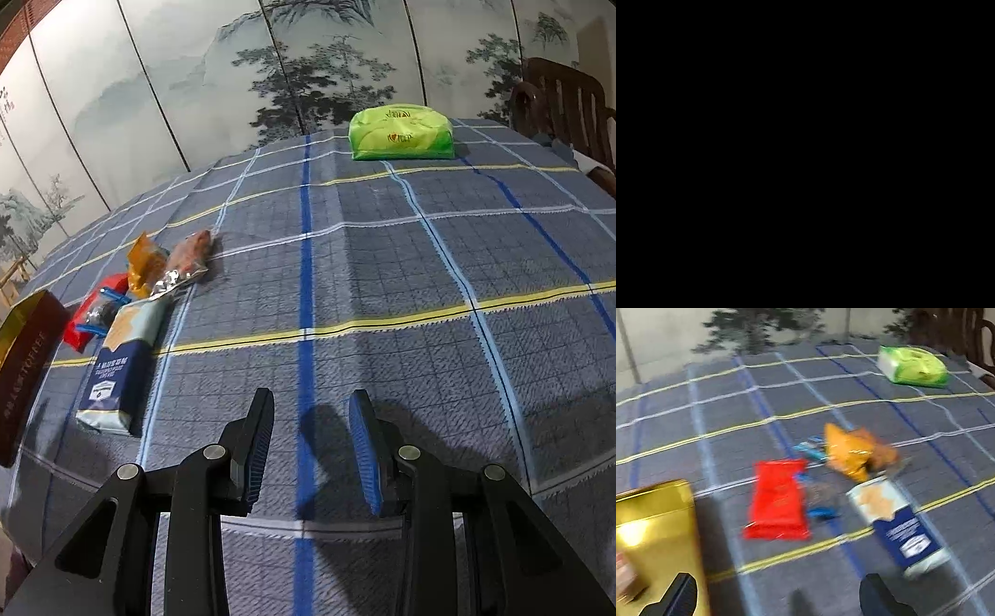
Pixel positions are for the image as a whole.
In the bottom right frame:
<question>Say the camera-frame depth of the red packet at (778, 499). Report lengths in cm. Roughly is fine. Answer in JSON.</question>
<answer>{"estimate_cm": 28}</answer>
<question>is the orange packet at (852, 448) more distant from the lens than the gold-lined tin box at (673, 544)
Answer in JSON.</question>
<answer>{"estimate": true}</answer>
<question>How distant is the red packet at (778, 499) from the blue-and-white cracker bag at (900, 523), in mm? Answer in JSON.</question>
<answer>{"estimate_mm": 129}</answer>
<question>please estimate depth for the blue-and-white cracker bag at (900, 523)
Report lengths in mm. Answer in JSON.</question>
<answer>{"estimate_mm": 261}</answer>
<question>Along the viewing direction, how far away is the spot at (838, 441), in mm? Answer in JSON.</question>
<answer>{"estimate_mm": 318}</answer>
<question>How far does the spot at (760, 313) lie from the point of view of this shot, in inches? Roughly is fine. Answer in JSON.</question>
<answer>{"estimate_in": 39}</answer>
